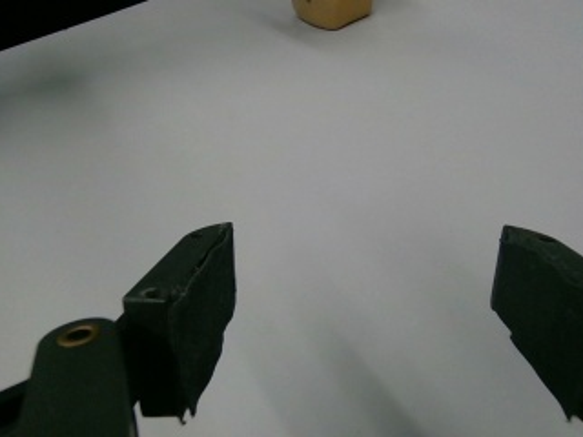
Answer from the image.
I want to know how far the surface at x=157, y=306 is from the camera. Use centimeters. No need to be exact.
Approx. 7 centimeters
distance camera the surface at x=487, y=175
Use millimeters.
Approx. 212 millimeters
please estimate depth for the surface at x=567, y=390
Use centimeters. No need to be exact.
Approx. 7 centimeters
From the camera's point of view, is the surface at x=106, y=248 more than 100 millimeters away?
Yes
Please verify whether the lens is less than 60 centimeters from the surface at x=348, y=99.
Yes
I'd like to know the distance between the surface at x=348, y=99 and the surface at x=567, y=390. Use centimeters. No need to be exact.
Approx. 25 centimeters
